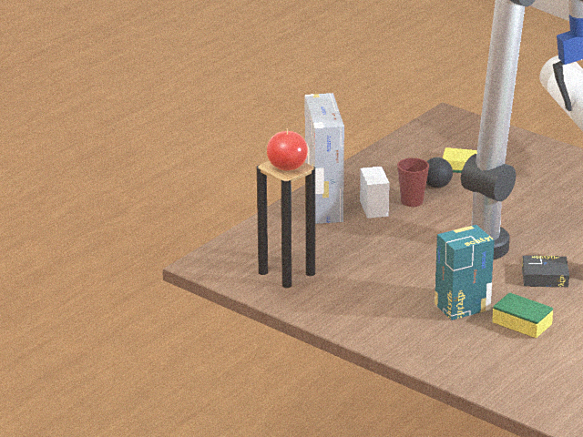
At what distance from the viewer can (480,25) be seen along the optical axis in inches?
270.95

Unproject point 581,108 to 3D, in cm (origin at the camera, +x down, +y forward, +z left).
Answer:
(-22.9, 389.9, -60.7)

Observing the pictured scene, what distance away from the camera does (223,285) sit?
3.68 metres

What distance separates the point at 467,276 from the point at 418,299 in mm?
140

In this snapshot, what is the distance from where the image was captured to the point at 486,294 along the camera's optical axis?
357.4 centimetres

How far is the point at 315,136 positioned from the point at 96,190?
2.10 metres

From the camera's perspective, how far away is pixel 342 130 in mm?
3794

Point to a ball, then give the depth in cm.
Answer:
[439,172], 398.5 cm

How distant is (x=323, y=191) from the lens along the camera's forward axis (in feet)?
12.66

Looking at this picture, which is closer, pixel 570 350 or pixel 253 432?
pixel 570 350

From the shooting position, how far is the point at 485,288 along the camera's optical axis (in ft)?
11.70

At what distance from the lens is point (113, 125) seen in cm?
617.8

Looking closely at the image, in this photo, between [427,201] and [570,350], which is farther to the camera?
[427,201]

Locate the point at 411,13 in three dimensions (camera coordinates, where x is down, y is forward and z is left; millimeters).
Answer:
(-769, 6982, -448)

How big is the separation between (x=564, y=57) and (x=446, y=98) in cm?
250.7

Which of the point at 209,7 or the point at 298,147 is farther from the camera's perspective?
the point at 209,7

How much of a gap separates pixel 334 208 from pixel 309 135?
0.16 metres

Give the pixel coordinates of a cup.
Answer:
[413, 180]

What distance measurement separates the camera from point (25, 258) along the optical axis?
5427 millimetres
